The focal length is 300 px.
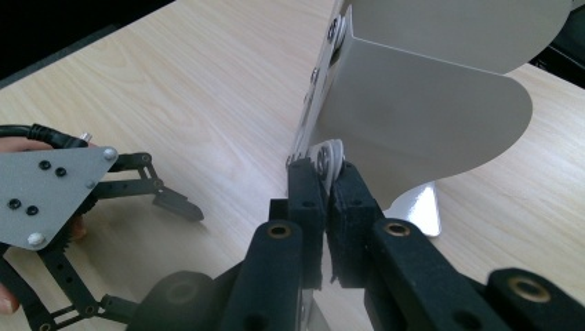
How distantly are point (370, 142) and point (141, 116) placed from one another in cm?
27.1

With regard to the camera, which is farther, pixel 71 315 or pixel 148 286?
pixel 148 286

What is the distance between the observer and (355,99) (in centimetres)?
12.7

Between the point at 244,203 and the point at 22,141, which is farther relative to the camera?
the point at 244,203

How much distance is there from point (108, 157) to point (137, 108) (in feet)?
0.641

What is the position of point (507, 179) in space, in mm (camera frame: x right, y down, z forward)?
(207, 14, 287)

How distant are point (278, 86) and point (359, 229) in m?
0.297

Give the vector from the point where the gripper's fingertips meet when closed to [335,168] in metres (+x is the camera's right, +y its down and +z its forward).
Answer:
(0.005, -0.005, -0.019)

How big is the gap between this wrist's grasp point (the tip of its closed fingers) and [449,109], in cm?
6.9

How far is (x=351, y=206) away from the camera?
7.7cm

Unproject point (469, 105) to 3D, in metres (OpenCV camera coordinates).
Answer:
(0.075, -0.025, 0.125)

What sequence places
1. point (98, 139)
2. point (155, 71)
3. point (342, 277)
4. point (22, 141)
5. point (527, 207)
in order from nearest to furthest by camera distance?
point (342, 277) → point (22, 141) → point (527, 207) → point (98, 139) → point (155, 71)

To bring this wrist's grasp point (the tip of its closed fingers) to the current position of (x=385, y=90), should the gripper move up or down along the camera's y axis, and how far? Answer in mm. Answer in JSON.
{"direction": "up", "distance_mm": 36}

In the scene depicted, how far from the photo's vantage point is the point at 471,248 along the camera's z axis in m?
0.254

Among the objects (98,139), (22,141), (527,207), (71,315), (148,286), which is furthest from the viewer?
(98,139)

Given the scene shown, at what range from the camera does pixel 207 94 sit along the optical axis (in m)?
0.346

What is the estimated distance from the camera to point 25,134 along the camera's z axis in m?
0.162

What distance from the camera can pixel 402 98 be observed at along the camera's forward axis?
12.5cm

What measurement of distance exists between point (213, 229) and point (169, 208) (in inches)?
1.65

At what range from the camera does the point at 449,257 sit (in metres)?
0.250

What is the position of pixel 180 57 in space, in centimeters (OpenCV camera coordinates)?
(-14.2, -13.7, 37.8)

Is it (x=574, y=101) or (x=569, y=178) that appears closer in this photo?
(x=569, y=178)

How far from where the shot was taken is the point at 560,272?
0.244m

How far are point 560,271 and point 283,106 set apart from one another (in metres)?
0.290

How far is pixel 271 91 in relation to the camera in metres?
0.346

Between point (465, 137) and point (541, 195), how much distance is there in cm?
20.4

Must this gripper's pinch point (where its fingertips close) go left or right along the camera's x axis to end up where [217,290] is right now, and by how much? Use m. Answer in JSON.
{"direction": "left", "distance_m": 0.024}
